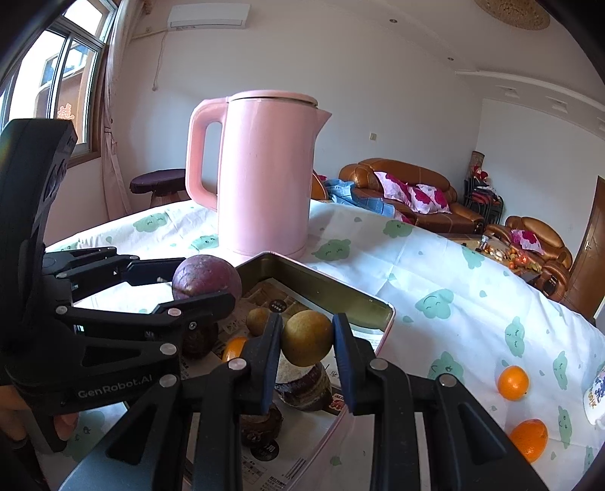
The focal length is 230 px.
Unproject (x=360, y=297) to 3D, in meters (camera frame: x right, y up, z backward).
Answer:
(0.052, -0.034, -0.210)

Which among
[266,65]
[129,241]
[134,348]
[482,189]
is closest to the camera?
[134,348]

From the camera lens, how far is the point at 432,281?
0.296 metres

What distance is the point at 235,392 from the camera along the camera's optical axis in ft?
0.210

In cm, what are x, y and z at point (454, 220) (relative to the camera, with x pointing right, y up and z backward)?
(180.9, 47.9, -237.3)

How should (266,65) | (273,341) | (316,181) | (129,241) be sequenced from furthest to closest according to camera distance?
1. (266,65)
2. (316,181)
3. (129,241)
4. (273,341)

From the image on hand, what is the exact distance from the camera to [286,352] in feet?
0.351

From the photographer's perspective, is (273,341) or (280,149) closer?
(273,341)

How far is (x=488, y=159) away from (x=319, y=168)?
3.325m

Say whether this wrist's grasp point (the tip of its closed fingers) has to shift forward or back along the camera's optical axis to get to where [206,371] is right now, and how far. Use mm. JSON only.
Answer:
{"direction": "forward", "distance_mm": 30}

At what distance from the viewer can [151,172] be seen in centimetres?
172.7

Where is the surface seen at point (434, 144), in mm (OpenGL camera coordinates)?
(1969, 1768, -2825)

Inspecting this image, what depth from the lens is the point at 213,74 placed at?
1.561m

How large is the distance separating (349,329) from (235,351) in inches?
3.49

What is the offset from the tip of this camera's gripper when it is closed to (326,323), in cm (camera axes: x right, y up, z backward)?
(0.9, 0.6, 2.0)

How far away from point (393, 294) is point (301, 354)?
219mm

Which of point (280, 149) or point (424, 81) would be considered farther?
point (424, 81)

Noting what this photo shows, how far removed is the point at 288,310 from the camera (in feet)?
0.778

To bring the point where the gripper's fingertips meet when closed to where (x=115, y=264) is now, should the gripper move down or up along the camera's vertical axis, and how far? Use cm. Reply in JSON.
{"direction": "up", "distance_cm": 3.4}

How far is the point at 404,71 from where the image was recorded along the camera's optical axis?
2.119 meters

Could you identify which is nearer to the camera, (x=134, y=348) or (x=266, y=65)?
(x=134, y=348)

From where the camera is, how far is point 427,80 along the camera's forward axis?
7.398ft

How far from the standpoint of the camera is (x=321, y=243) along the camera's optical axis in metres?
0.376

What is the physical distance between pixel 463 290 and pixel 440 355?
0.129 metres

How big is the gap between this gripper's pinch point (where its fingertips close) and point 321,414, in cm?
7.6

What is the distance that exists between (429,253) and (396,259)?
0.178 ft

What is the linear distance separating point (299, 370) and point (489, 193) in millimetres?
4133
